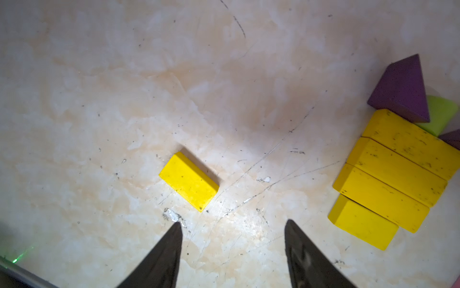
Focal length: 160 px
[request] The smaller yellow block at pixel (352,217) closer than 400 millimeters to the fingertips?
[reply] Yes
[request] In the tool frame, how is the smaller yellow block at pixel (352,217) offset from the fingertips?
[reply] 131 millimeters to the right, 57 millimeters down, 60 millimeters forward
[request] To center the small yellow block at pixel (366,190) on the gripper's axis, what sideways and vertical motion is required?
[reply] 144 millimeters to the right, 31 millimeters down
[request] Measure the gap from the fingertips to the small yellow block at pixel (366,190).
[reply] Around 164 millimeters
